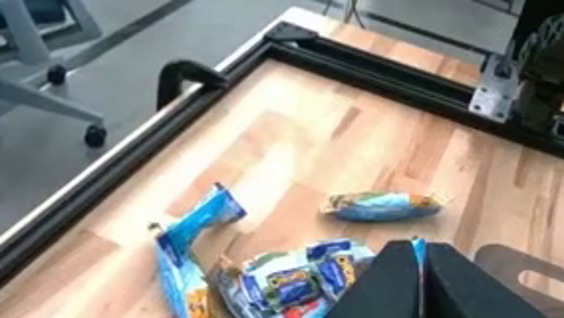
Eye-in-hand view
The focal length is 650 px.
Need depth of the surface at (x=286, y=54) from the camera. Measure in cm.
around 73.7 cm

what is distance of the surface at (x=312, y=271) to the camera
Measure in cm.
around 49.6 cm

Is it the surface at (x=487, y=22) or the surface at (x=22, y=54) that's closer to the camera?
the surface at (x=22, y=54)

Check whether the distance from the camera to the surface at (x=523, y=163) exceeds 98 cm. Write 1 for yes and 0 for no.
0

